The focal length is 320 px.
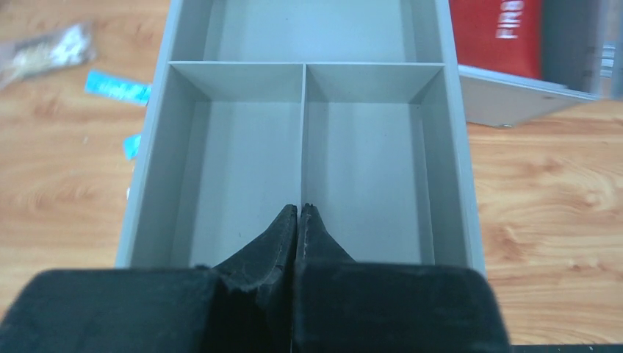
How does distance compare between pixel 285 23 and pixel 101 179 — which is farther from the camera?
pixel 101 179

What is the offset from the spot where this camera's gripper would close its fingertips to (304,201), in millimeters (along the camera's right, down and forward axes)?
(4, -5, 3)

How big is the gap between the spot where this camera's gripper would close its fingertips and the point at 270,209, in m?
0.018

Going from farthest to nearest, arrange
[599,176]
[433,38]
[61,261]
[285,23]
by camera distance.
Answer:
[599,176]
[61,261]
[285,23]
[433,38]

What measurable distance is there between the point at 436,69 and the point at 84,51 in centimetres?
39.0

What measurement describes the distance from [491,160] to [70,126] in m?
0.493

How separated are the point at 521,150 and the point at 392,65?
0.313 m

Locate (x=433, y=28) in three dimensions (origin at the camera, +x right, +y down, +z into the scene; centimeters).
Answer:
(6.3, -7.4, 15.9)

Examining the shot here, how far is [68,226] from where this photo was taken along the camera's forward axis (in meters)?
0.351

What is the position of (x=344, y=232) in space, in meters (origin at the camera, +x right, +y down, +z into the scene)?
(0.018, 0.029, 0.158)

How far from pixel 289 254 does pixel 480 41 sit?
318 millimetres

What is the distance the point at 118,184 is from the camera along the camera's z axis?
0.356 meters

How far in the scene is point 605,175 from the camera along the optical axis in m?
0.372

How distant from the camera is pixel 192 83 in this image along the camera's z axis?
16.3 centimetres

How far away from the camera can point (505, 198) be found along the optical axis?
1.204 ft

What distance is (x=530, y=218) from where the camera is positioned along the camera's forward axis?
36.6 centimetres

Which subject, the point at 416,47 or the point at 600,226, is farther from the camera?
the point at 600,226

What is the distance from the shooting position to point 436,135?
0.502ft

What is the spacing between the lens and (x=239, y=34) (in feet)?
0.608

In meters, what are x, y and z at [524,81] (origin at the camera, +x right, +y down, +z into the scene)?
(0.179, -0.077, 0.258)

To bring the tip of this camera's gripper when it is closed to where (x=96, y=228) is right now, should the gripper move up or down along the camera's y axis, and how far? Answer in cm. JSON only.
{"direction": "down", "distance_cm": 4.2}

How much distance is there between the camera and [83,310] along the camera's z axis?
0.032m

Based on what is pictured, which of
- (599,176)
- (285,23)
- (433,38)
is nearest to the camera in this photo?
(433,38)

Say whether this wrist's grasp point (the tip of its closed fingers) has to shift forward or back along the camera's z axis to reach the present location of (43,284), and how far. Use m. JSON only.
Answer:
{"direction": "back", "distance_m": 0.115}

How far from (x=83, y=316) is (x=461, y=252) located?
130 mm

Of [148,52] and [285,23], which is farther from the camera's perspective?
[148,52]

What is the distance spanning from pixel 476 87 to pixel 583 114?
213 mm
